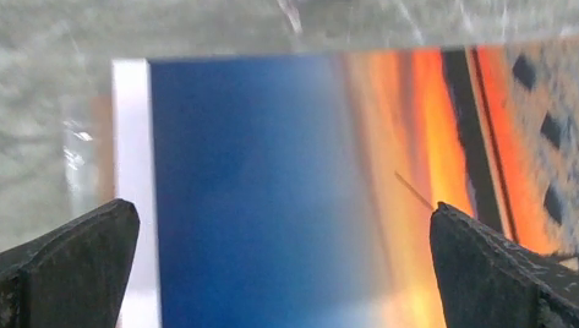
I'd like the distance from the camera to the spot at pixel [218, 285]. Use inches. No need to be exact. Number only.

9

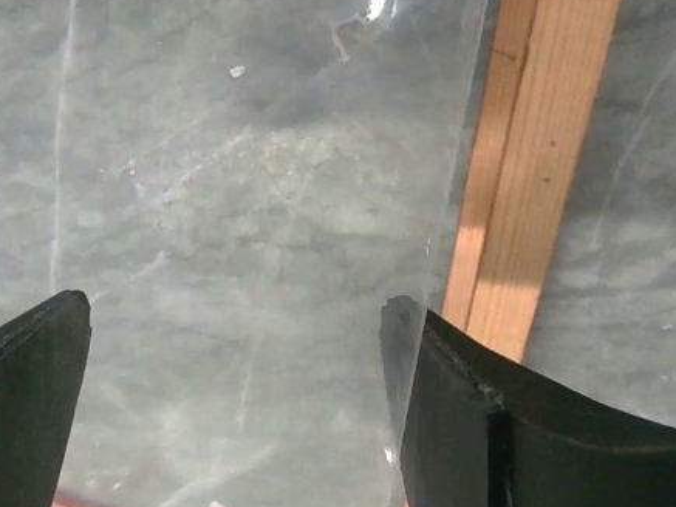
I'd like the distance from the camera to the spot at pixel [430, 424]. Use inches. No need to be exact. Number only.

4

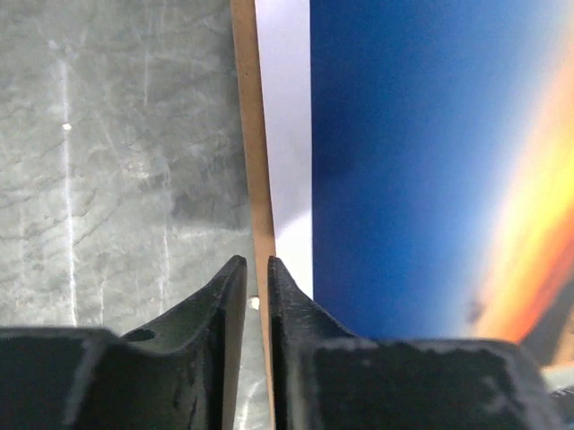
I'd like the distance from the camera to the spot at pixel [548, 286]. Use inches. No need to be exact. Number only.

9

